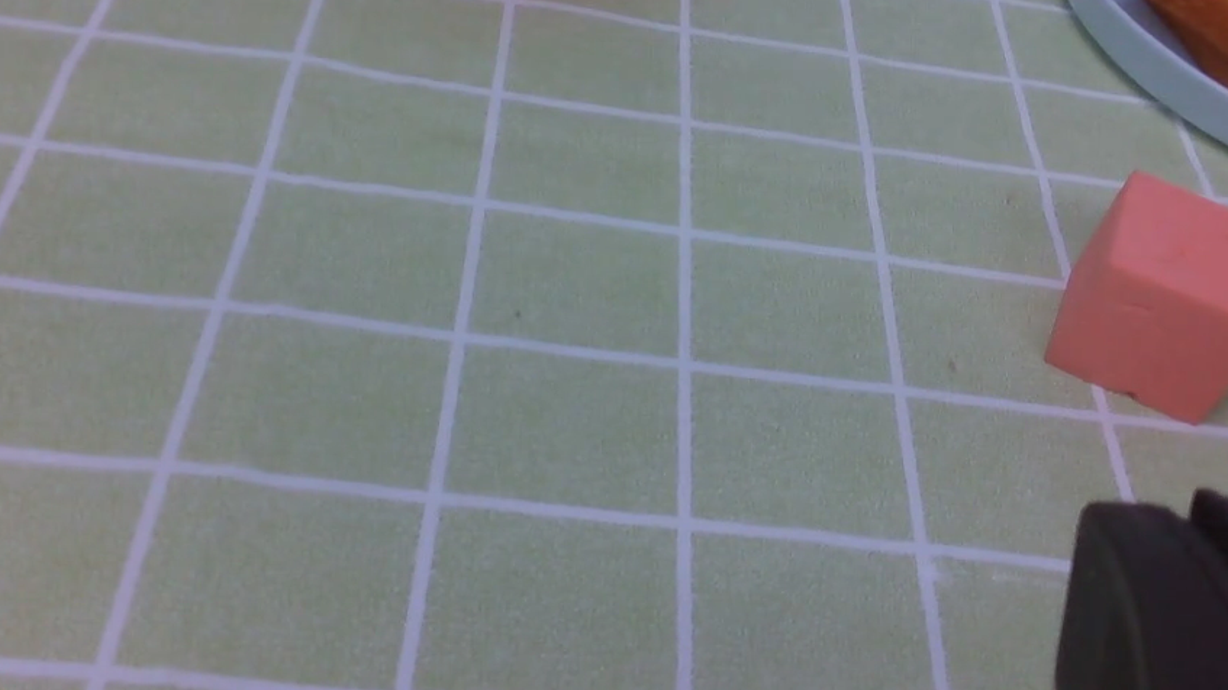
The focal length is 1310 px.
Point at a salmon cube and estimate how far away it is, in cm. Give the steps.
Pixel: (1164, 293)
Edge pixels: (1131, 395), (1214, 201)
Size in pixels = sqrt((1214 - 1131)**2 + (395 - 201)**2) = 211 px
True size ~ 4.8 cm
Depth = focal length * true size / size in pixels = 1310 * 4.8 / 211 = 29.8 cm
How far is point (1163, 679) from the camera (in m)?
0.08
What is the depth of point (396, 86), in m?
0.32
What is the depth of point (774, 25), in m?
0.37
